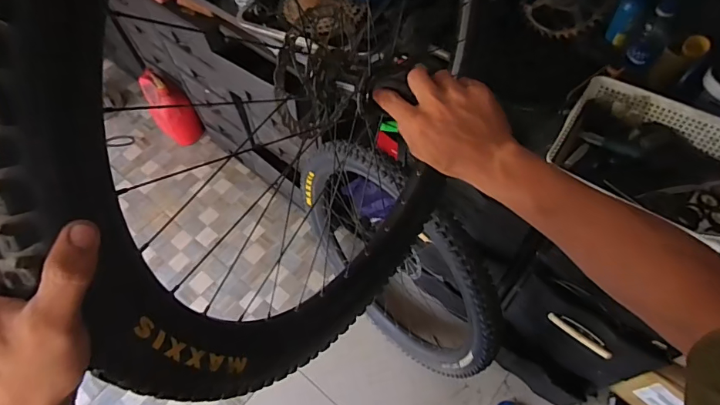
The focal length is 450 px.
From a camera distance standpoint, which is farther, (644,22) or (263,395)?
(263,395)

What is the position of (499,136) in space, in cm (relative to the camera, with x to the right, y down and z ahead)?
(13.6, -6.5, 43.8)

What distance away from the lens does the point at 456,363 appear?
117.5cm

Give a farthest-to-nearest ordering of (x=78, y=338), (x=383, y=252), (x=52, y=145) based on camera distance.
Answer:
1. (x=383, y=252)
2. (x=78, y=338)
3. (x=52, y=145)

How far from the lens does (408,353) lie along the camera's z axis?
1.39 meters

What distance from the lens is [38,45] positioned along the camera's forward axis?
0.688 feet

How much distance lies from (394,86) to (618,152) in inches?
21.03

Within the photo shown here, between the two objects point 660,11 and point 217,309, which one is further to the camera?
point 217,309

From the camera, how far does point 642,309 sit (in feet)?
1.28

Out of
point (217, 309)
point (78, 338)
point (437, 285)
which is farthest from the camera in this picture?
point (217, 309)

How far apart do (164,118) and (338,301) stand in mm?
1519

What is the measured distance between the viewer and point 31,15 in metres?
0.20

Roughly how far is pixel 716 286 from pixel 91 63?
46.8 cm

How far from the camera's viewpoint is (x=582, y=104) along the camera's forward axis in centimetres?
84.7

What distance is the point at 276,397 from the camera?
140.0cm

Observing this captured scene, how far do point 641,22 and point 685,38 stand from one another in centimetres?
8.4

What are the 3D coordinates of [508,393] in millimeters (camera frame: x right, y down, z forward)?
(463, 598, 1395)

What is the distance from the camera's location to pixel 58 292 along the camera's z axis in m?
0.24

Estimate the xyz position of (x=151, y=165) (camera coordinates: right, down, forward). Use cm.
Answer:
(-90.1, -16.1, 193.0)

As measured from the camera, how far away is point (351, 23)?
93.5 cm

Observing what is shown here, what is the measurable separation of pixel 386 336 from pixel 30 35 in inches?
54.31

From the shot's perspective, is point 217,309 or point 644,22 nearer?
point 644,22

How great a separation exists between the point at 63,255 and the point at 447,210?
79.9 cm
